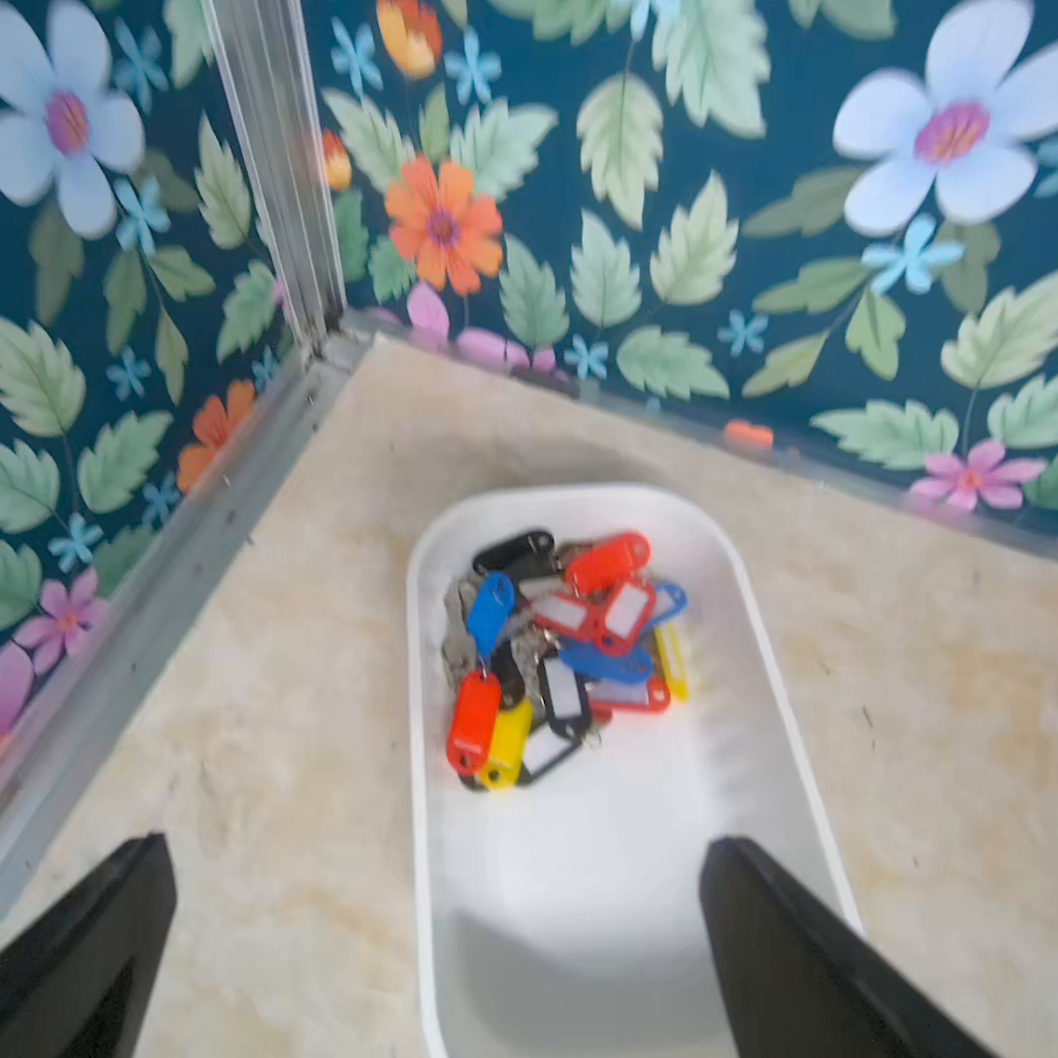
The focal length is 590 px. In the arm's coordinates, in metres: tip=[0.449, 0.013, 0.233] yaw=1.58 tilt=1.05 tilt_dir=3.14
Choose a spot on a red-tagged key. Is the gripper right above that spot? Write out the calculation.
Red-tagged key: at (618, 556)
Where the gripper would land: (450, 916)
Gap right in the picture ≈ 0.090 m
Gap up in the picture ≈ 0.152 m
Picture right, in the arm's axes = (cos(yaw), sin(yaw)) = (cos(1.58), sin(1.58)) = (-0.009, 1.000)
Picture up, in the arm's axes = (-sin(yaw), cos(yaw)) = (-1.000, -0.009)
Move = gap right × picture right + gap up × picture up = 0.090 × (-0.009, 1.000) + 0.152 × (-1.000, -0.009) = (-0.153, 0.089) m
New position = tip + move = (0.449, 0.013) + (-0.153, 0.089) = (0.296, 0.102) m
Length of the move = √((-0.153)² + 0.089²) = 0.177 m
Lined up (within 0.02 m)? 0.177 ≥ 0.02, so no
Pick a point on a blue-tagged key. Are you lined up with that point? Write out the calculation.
Blue-tagged key: at (495, 604)
Where the gripper would land: (450, 916)
Gap right in the picture ≈ 0.023 m
Gap up in the picture ≈ 0.128 m
Picture right, in the arm's axes = (cos(yaw), sin(yaw)) = (cos(1.58), sin(1.58)) = (-0.009, 1.000)
Picture up, in the arm's axes = (-sin(yaw), cos(yaw)) = (-1.000, -0.009)
Move = gap right × picture right + gap up × picture up = 0.023 × (-0.009, 1.000) + 0.128 × (-1.000, -0.009) = (-0.128, 0.022) m
New position = tip + move = (0.449, 0.013) + (-0.128, 0.022) = (0.321, 0.035) m
Length of the move = √((-0.128)² + 0.022²) = 0.130 m
Lined up (within 0.02 m)? 0.130 ≥ 0.02, so no
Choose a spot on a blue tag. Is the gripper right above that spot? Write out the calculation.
Blue tag: at (624, 670)
Where the gripper would land: (450, 916)
Gap right in the picture ≈ 0.090 m
Gap up in the picture ≈ 0.099 m
Picture right, in the arm's axes = (cos(yaw), sin(yaw)) = (cos(1.58), sin(1.58)) = (-0.009, 1.000)
Picture up, in the arm's axes = (-sin(yaw), cos(yaw)) = (-1.000, -0.009)
Move = gap right × picture right + gap up × picture up = 0.090 × (-0.009, 1.000) + 0.099 × (-1.000, -0.009) = (-0.100, 0.089) m
New position = tip + move = (0.449, 0.013) + (-0.100, 0.089) = (0.349, 0.102) m
Length of the move = √((-0.100)² + 0.089²) = 0.134 m
Lined up (within 0.02 m)? 0.134 ≥ 0.02, so no
